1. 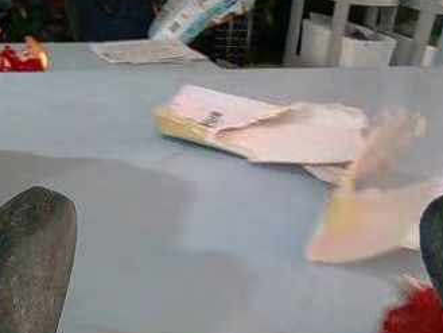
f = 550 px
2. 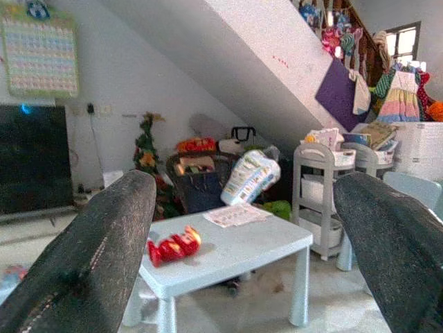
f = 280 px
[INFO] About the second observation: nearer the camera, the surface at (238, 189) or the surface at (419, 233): the surface at (419, 233)
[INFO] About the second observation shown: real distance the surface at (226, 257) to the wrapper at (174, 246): 18.8 centimetres
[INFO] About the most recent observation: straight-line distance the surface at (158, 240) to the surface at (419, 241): 110.2 centimetres
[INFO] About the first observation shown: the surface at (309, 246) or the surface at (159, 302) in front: the surface at (159, 302)
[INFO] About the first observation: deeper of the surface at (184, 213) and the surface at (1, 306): the surface at (184, 213)
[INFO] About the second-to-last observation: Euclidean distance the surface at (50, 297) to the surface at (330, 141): 33.1 centimetres
